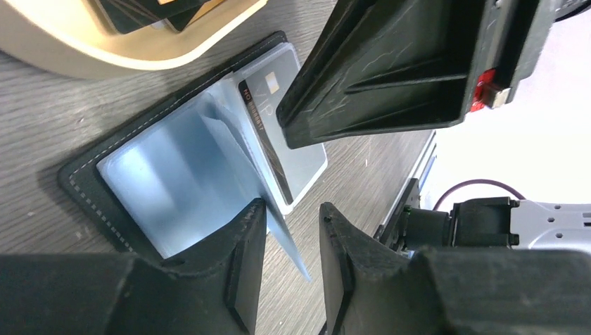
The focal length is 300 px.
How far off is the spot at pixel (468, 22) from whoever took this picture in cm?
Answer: Around 11.1 centimetres.
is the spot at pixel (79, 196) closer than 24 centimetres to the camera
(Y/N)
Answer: Y.
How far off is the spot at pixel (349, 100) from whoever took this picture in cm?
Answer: Around 13.3 centimetres.
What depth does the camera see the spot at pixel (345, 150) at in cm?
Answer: Around 29.8 centimetres.
